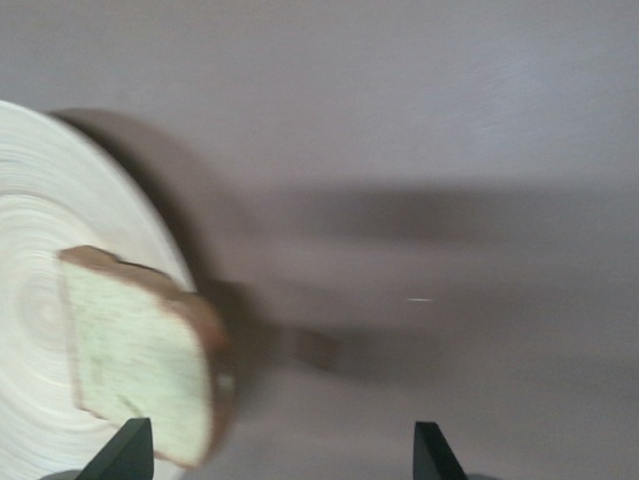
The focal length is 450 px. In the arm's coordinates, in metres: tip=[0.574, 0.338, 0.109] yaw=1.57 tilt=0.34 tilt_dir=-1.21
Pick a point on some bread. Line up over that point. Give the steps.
Bread: pixel (148, 336)
Going straight down, the gripper lands at: (355, 328)
Gap right in the image: about -0.101 m
Gap up in the image: about 0.006 m
Image right, in the arm's axes = (cos(yaw), sin(yaw)) = (cos(1.57), sin(1.57)) = (0.001, 1.000)
Image up, in the arm's axes = (-sin(yaw), cos(yaw)) = (-1.000, 0.001)
Move = gap right * image right + gap up * image up = -0.101 * (0.001, 1.000) + 0.006 * (-1.000, 0.001) = (-0.006, -0.101) m
New position = tip + move = (0.574, 0.338) + (-0.006, -0.101) = (0.568, 0.237) m
Distance to move = sqrt((-0.006)^2 + (-0.101)^2) = 0.101 m
Lined up before moving (within 0.02 m)? 0.101 >= 0.02, so no
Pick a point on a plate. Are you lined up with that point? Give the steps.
Plate: pixel (33, 192)
Going straight down, the gripper lands at: (355, 328)
Gap right in the image: about -0.219 m
Gap up in the image: about 0.080 m
Image right, in the arm's axes = (cos(yaw), sin(yaw)) = (cos(1.57), sin(1.57)) = (0.001, 1.000)
Image up, in the arm's axes = (-sin(yaw), cos(yaw)) = (-1.000, 0.001)
Move = gap right * image right + gap up * image up = -0.219 * (0.001, 1.000) + 0.080 * (-1.000, 0.001) = (-0.080, -0.219) m
New position = tip + move = (0.574, 0.338) + (-0.080, -0.219) = (0.494, 0.119) m
Distance to move = sqrt((-0.080)^2 + (-0.219)^2) = 0.233 m
Lined up (within 0.02 m)? 0.233 >= 0.02, so no
